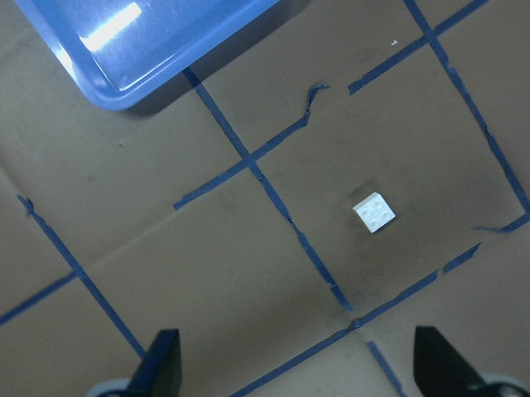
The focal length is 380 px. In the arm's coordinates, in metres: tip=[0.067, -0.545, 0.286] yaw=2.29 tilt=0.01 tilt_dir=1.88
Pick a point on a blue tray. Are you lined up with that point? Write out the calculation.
Blue tray: pixel (120, 49)
Where the gripper would land: (274, 224)
Error right in the image ≈ -0.165 m
Error up in the image ≈ 0.198 m
Image right, in the arm's axes = (cos(yaw), sin(yaw)) = (cos(2.29), sin(2.29)) = (-0.659, 0.752)
Image up, in the arm's axes = (-sin(yaw), cos(yaw)) = (-0.752, -0.659)
Move = error right * image right + error up * image up = -0.165 * (-0.659, 0.752) + 0.198 * (-0.752, -0.659) = (-0.040, -0.255) m
Target = tip + move = (0.067, -0.545) + (-0.040, -0.255) = (0.027, -0.800) m
Distance to move = sqrt((-0.040)^2 + (-0.255)^2) = 0.258 m
Lined up (within 0.02 m)? 0.258 >= 0.02, so no
